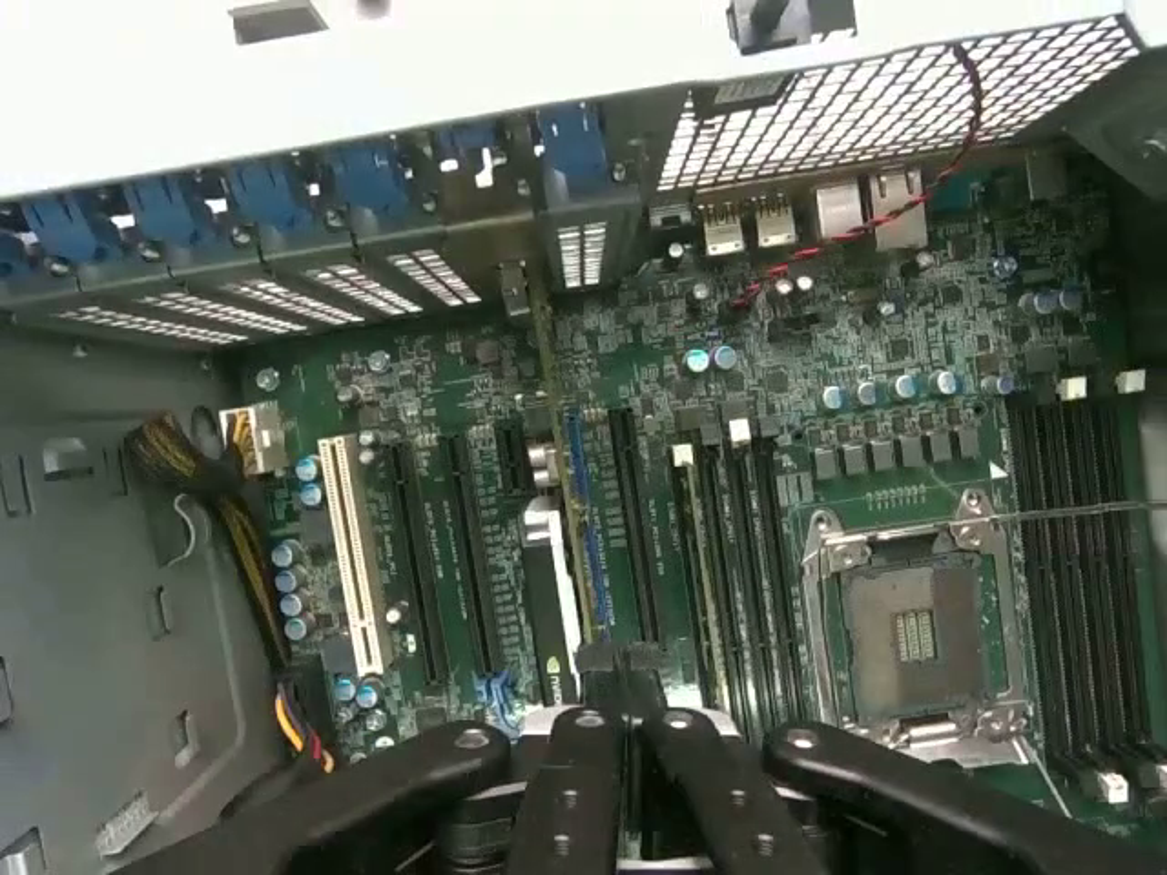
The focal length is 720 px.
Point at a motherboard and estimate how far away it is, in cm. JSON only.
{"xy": [784, 491], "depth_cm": 26.2}
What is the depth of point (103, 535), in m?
0.189
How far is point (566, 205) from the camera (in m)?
0.152
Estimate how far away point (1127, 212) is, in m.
0.249
